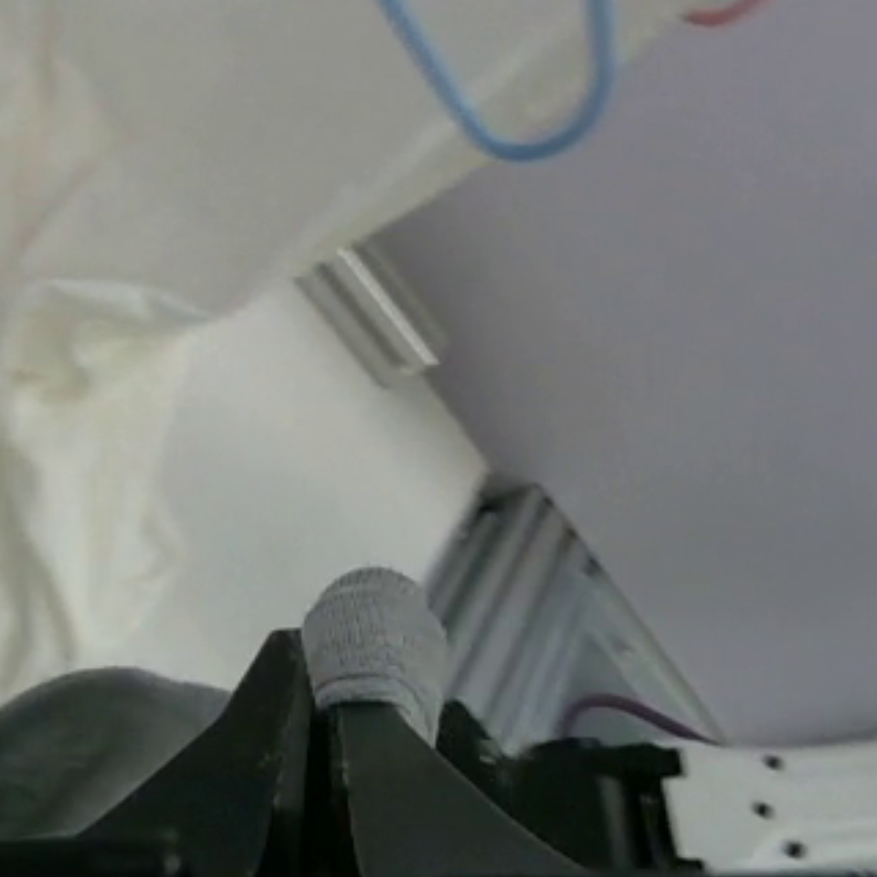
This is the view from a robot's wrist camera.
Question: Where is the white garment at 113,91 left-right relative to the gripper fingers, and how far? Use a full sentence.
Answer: The side offset from the fingertips to the white garment at 113,91 works out to 3.5 in to the left.

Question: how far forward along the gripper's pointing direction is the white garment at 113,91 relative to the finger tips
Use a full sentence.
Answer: The gripper's remaining advance to be level with the white garment at 113,91 is 14.3 in.

